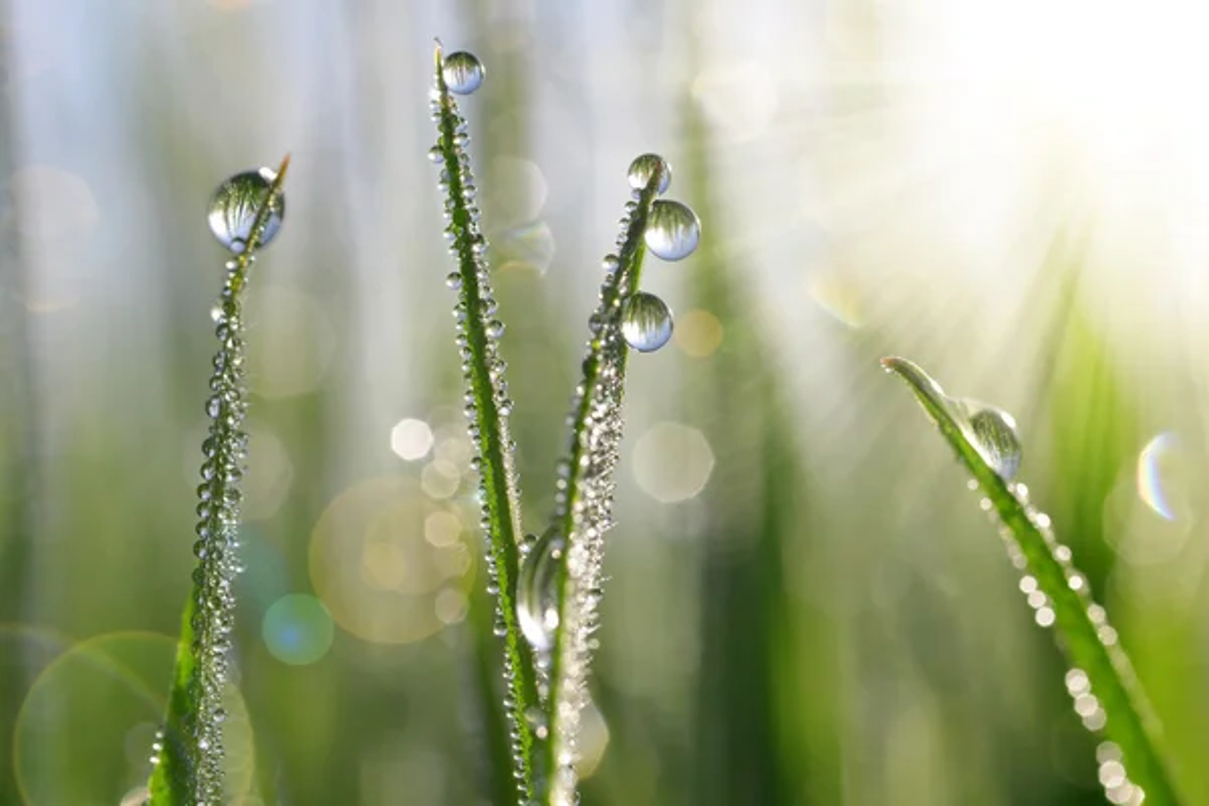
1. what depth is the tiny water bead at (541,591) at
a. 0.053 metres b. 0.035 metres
a. 0.053 metres
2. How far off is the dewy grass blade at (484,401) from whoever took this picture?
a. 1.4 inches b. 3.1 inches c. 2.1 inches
c. 2.1 inches
